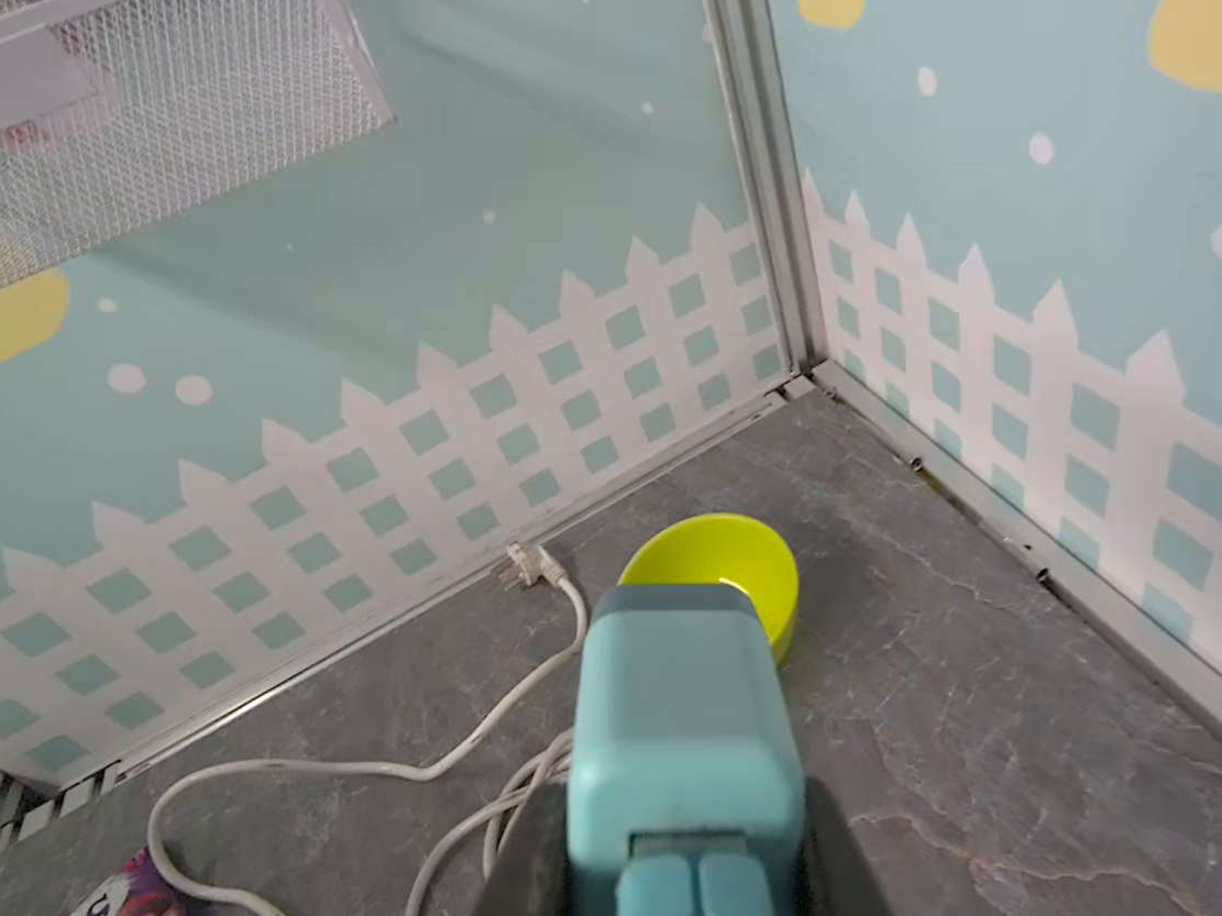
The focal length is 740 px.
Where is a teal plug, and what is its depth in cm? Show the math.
Location: (684, 826)
Endpoints: (567, 844), (800, 844)
Apparent span = 800 - 567 = 233 px
True span ~ 2.5 cm
Distance from the camera = focal length * true span / apparent span = 740 * 2.5 / 233 = 7.9 cm
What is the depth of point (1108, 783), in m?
0.36
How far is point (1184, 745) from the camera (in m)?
0.36
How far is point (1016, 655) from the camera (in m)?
0.42
